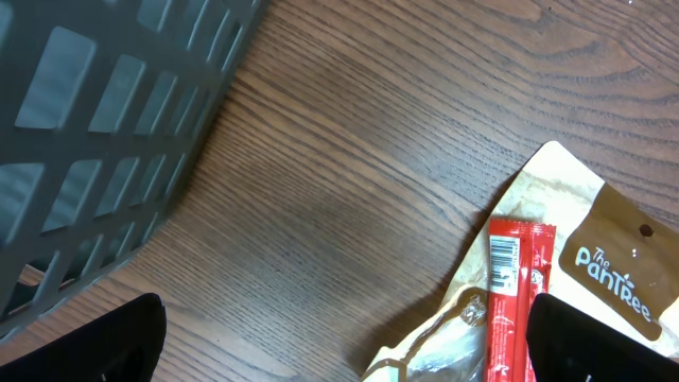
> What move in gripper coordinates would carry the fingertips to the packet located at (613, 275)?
6.2 in right, 2.3 in down and 3.3 in forward
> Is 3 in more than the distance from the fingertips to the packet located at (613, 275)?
no
